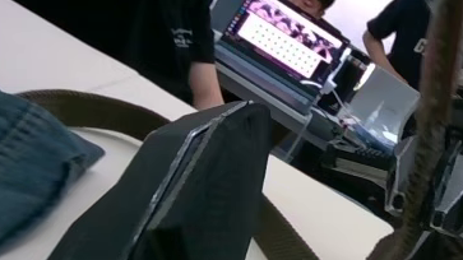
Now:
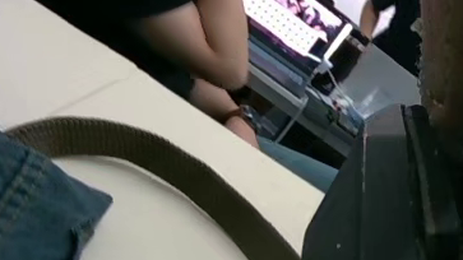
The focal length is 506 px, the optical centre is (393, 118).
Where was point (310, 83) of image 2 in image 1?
[316, 104]
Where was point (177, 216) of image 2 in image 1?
hidden
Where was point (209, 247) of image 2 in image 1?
hidden
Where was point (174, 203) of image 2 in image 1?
hidden
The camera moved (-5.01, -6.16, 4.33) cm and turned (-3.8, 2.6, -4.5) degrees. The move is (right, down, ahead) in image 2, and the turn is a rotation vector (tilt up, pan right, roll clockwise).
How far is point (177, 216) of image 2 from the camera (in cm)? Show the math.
In image 1: hidden, so can't triangulate
Depth ≈ 32.7 cm
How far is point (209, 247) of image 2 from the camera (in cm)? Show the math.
In image 1: hidden, so can't triangulate
Depth ≈ 32.4 cm
